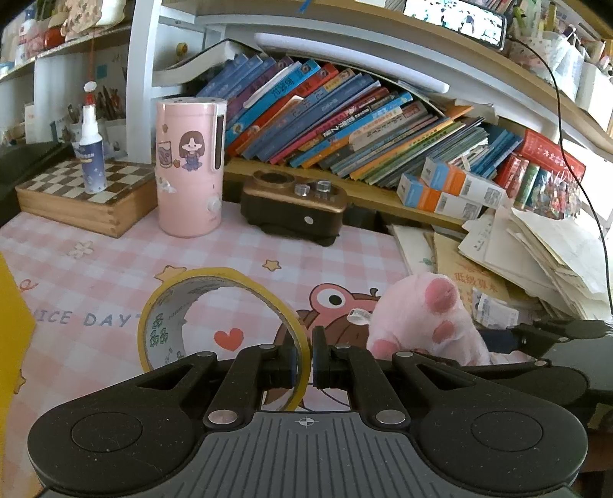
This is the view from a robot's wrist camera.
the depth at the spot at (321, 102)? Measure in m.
0.403
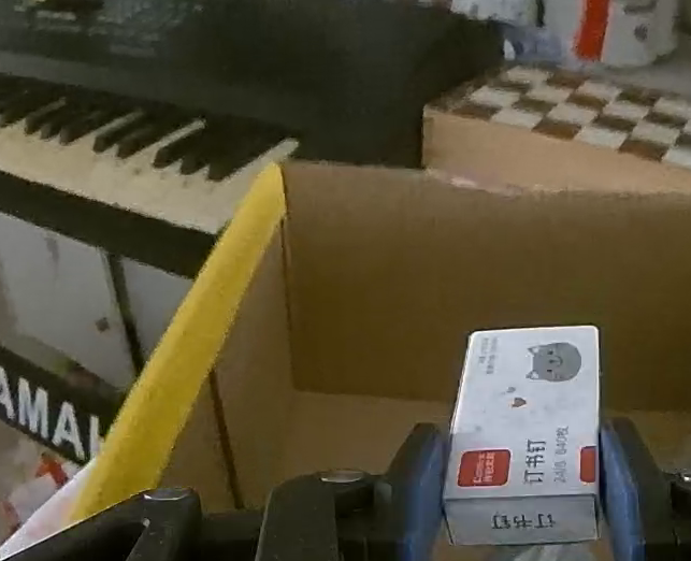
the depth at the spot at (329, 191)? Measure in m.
0.317
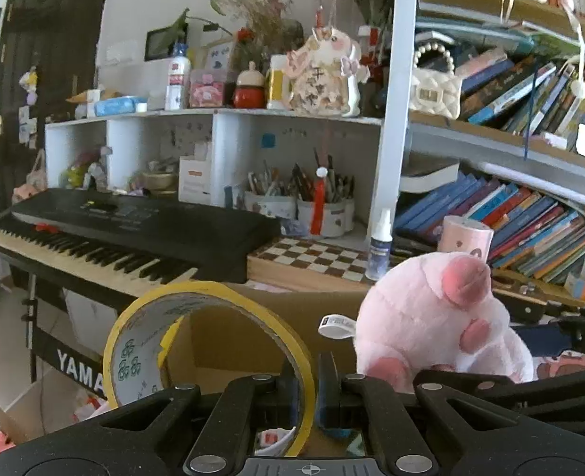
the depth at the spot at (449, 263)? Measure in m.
0.141
